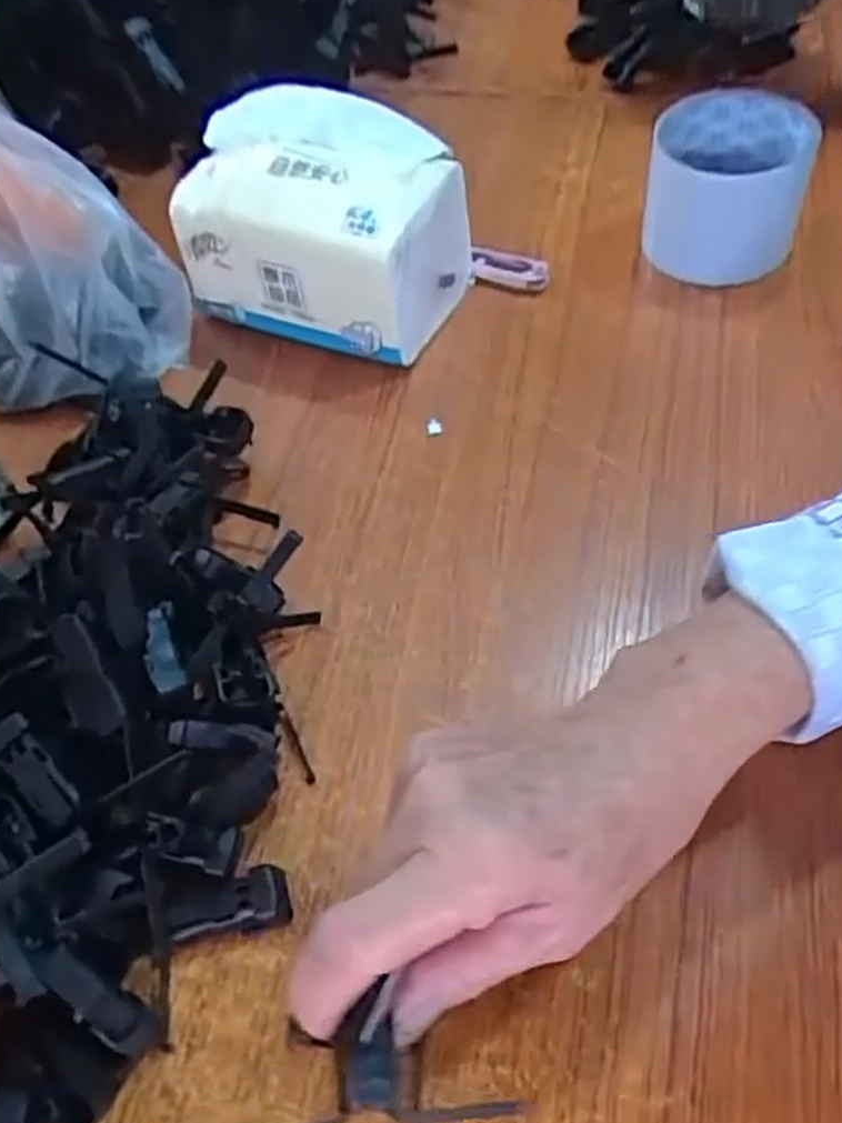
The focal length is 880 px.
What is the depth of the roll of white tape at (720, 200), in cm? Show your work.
Endpoints: (731, 88), (731, 286)
True size ≈ 11.0 cm
Size in pixels = 286 − 88 = 198 px
Depth = focal length × true size / size in pixels = 880 × 11.0 / 198 = 48.9 cm
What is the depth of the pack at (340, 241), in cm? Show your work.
Endpoints: (171, 224), (470, 224)
True size ≈ 16.3 cm
Size in pixels = 470 − 171 = 299 px
Depth = focal length × true size / size in pixels = 880 × 16.3 / 299 = 48.0 cm
